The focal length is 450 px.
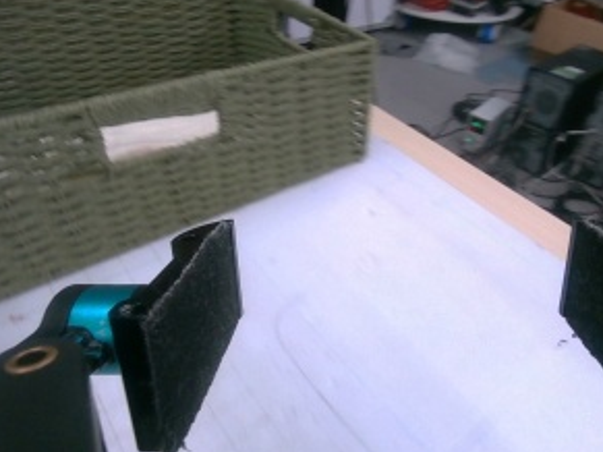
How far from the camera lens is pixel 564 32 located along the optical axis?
7.181 feet

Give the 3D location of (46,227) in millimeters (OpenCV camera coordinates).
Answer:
(-168, 1, 320)

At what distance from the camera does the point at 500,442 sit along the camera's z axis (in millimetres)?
247

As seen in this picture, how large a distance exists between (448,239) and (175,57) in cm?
39.7

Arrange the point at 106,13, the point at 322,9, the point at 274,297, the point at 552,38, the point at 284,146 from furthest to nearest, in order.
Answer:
the point at 552,38, the point at 322,9, the point at 106,13, the point at 284,146, the point at 274,297

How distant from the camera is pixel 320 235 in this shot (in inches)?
14.97

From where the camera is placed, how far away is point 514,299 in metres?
0.326

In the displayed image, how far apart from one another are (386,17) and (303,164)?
90.34 inches

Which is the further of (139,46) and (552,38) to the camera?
(552,38)

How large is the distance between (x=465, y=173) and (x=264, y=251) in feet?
0.814

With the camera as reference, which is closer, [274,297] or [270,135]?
[274,297]

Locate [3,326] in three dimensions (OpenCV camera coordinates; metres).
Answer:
(-0.192, 0.065, 0.314)

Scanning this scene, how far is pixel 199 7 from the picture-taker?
54.4 cm

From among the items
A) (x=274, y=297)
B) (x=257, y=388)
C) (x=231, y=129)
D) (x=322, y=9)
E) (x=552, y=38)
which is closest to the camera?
(x=257, y=388)

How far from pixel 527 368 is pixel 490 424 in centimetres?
5.1

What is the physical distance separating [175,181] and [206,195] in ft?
0.100

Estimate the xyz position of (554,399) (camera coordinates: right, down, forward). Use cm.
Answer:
(15.9, 10.9, 26.6)

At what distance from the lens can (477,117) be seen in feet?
5.192

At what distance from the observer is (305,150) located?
16.23 inches

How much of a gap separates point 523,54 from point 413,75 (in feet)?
2.631

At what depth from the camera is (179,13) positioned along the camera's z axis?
53.6 centimetres

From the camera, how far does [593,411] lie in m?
0.259

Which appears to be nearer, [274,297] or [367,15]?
[274,297]
